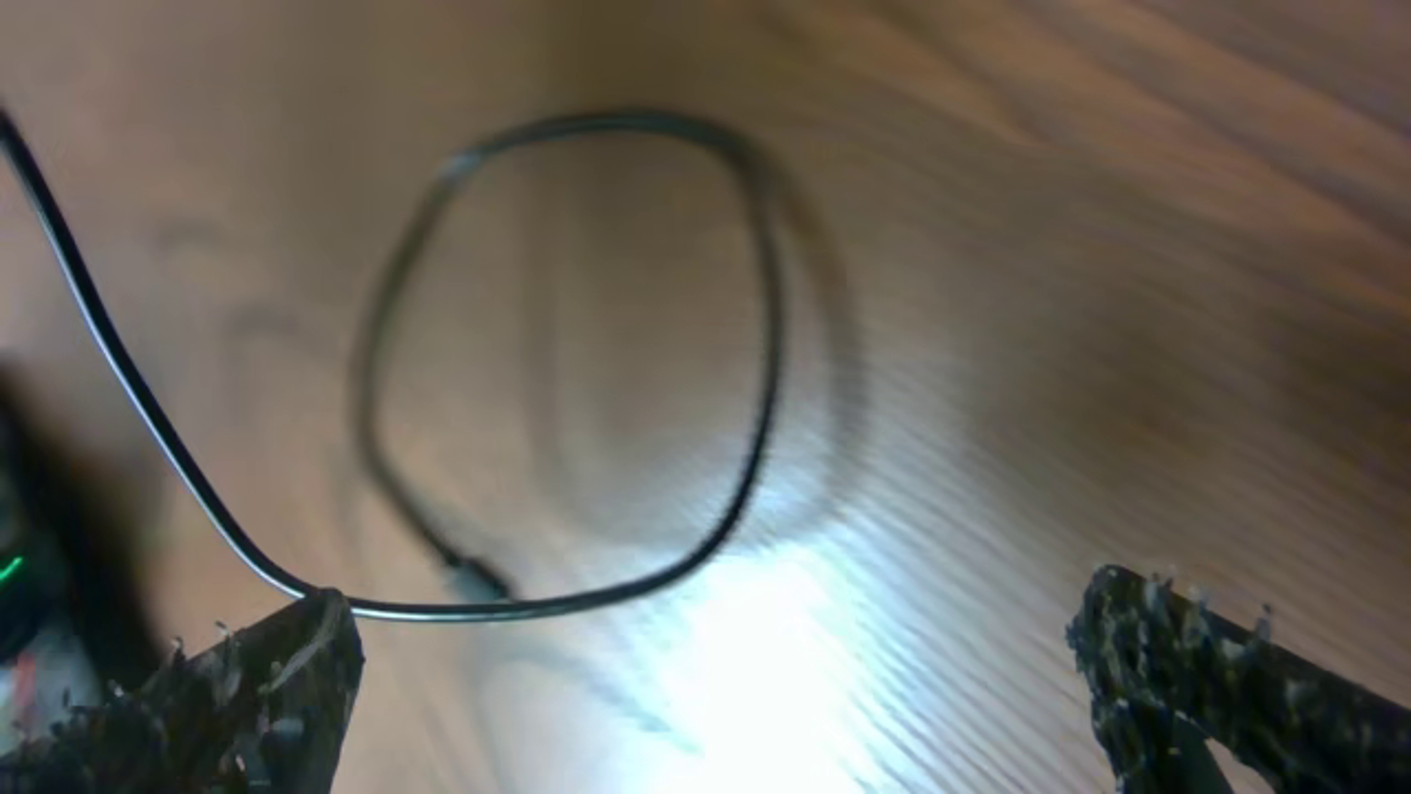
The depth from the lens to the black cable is 199 mm.
